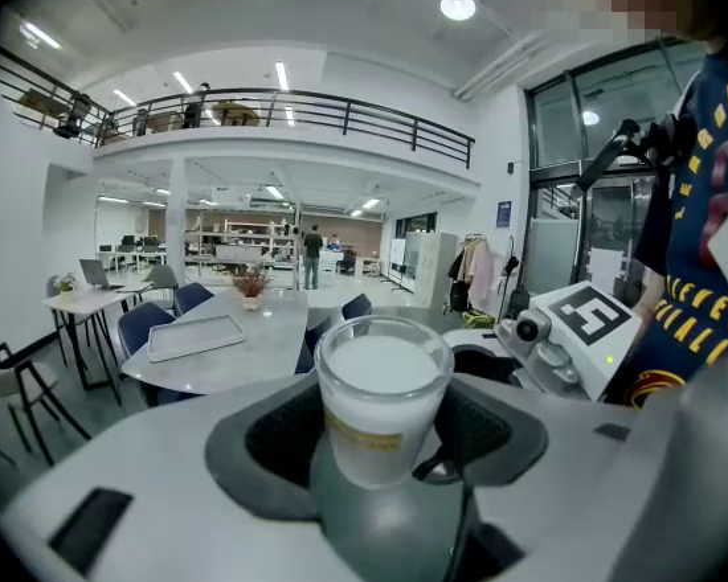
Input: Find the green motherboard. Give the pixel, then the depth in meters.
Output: I don't see any green motherboard in this image.
Input: What is the distance between the camera and the cup (meters)? Tell me briefly.
Output: Somewhere near 0.06 metres.
